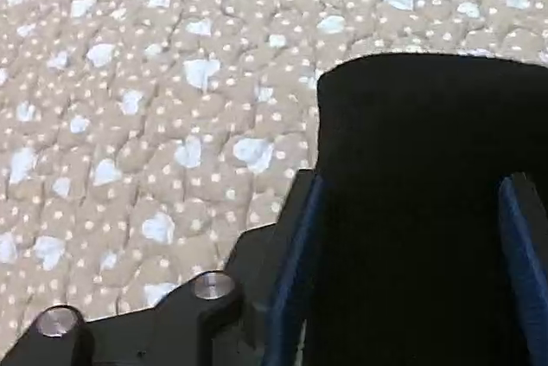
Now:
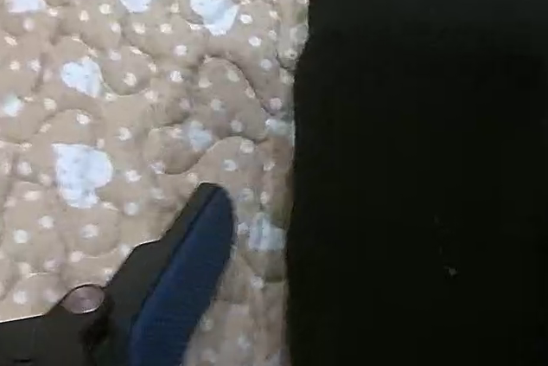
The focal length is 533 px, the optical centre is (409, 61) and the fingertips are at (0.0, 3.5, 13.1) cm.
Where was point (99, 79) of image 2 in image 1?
[172, 228]
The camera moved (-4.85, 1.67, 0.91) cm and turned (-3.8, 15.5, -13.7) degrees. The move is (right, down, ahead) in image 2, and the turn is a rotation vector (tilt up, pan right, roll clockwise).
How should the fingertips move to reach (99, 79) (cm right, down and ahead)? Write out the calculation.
Match in image 1: (172, 228)
Lens distortion: large, but it mostly cancels out here
Without the rotation = (172, 228) rotated by (3.8, -15.5, 13.7) degrees = (-60, 128)
Shift in x = -60 − 99 = -159 px
Pixels from centre = -60 − 409 = -469 px
Depth = (focal length × move right − pixels from centre × move ahead) / shift = (533 × (-4.85) − (-469) × 0.91) / (-159) = (-2585.05 − (-426.79)) / (-159) = -2158.26 / (-159) = 13.6 cm
Right of the camera ≈ -9.0 cm
Down from the camera ≈ 0.5 cm
Offset = (right, down, depth) − fingertips = (-9.0, 0.5, 13.6) − (0.0, 3.5, 13.1) = (-9.0, -3.0, 0.5) cm
Between the fingers? no
